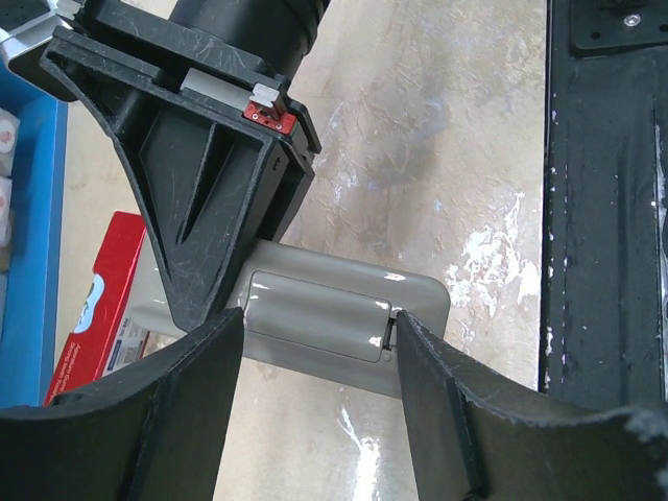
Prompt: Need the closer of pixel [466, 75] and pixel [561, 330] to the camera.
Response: pixel [561, 330]

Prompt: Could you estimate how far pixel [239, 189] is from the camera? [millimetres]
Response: approx. 155 millimeters

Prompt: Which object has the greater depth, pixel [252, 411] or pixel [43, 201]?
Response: pixel [43, 201]

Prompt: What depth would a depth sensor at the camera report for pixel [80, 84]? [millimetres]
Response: approx. 153 millimeters

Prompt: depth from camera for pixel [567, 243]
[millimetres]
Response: approx. 263 millimeters

